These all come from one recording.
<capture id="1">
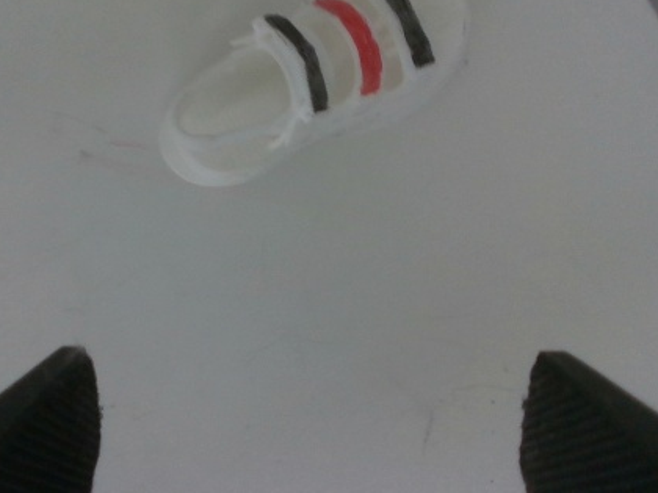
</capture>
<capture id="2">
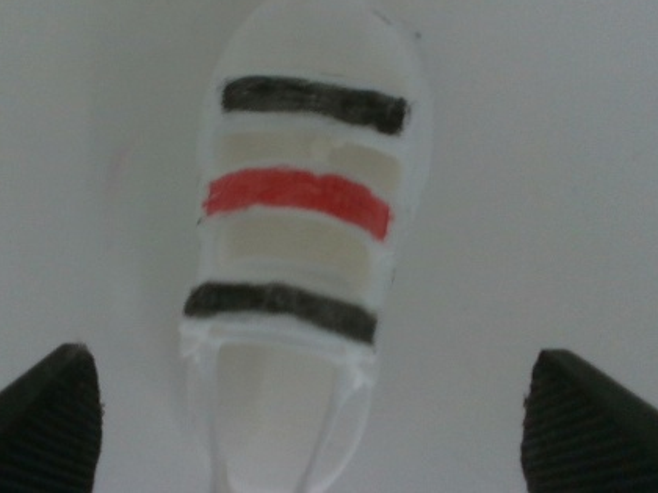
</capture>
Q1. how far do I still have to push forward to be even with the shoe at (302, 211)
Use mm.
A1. 38

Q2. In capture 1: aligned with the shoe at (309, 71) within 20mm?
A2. No.

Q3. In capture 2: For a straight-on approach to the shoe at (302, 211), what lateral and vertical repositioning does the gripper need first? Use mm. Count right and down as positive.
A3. (0, -19)

